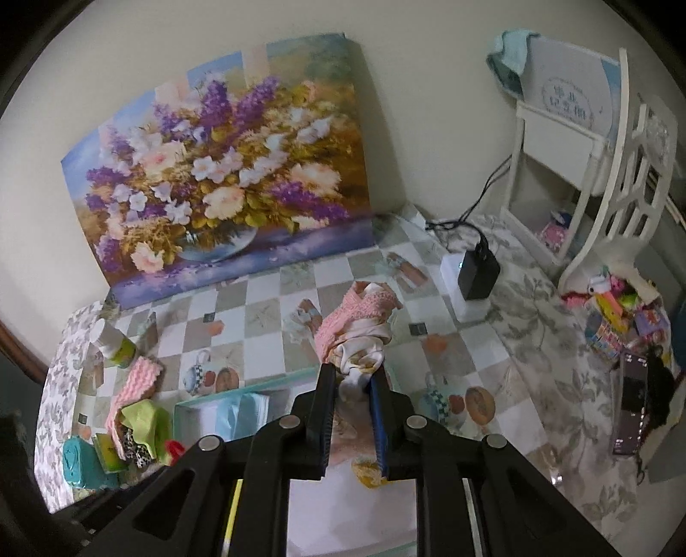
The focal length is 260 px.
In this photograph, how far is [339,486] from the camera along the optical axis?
24.0 cm

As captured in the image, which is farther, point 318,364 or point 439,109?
point 439,109

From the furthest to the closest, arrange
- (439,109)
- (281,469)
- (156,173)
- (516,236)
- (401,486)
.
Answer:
(516,236), (439,109), (156,173), (401,486), (281,469)

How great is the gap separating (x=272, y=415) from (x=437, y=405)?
0.661 ft

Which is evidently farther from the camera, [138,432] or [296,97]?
[296,97]

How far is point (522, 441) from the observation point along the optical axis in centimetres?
23.8

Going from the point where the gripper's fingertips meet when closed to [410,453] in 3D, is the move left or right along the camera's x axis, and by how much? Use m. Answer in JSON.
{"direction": "right", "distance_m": 0.017}

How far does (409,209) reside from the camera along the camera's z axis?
519 mm

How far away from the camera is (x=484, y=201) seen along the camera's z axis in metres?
0.52

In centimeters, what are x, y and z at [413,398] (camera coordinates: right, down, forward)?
(8.1, 11.7, 29.9)

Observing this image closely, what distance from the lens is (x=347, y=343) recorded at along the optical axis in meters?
0.12

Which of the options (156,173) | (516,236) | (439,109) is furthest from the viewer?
(516,236)

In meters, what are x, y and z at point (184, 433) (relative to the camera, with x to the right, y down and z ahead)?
(-0.222, 0.179, 0.275)

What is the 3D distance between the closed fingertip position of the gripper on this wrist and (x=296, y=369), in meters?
0.23

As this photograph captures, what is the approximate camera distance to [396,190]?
20.05 inches

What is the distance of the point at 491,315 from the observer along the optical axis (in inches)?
14.20

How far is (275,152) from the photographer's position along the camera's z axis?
1.159 feet

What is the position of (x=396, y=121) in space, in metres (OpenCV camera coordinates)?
(0.091, -0.332, 0.397)

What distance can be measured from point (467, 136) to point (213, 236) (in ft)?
1.75

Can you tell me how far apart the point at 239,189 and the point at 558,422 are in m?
0.59

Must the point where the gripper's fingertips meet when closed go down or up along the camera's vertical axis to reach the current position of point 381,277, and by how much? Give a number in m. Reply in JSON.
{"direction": "up", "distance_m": 0.076}

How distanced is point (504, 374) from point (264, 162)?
0.47 meters

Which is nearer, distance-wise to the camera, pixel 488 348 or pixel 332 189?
pixel 488 348

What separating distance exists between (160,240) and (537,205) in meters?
0.91

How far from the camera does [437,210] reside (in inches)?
21.25

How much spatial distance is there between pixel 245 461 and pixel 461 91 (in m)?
0.59

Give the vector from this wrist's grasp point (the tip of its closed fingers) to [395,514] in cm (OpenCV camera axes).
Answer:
(5.0, 19.3, 8.3)
